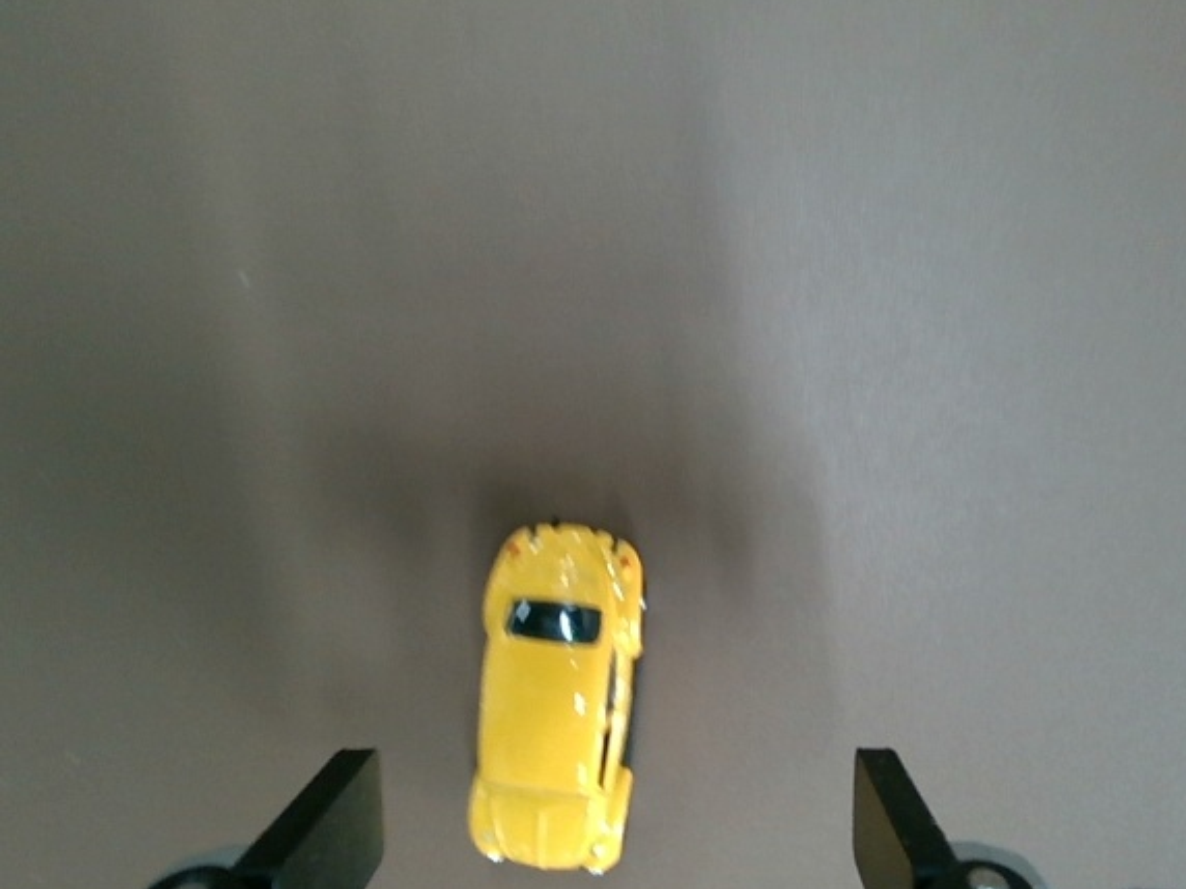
[request] longest dimension the car at pixel [556, 703]
Report lengths in centimeters.
[reply] 10.3 cm
[request] gripper aperture needed for the car at pixel [556, 703] (centimeters)?
[reply] 4.2 cm
[request] What's the depth of the car at pixel [556, 703] in this frame (centimeters)?
[reply] 21.4 cm
